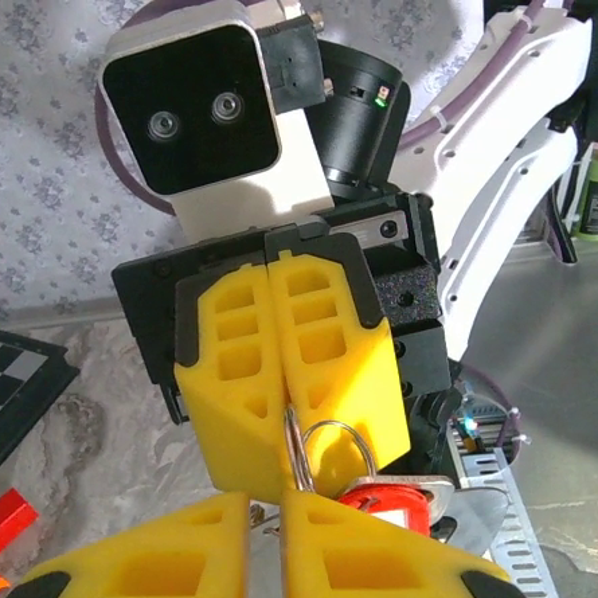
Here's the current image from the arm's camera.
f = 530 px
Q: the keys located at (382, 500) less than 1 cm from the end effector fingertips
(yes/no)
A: No.
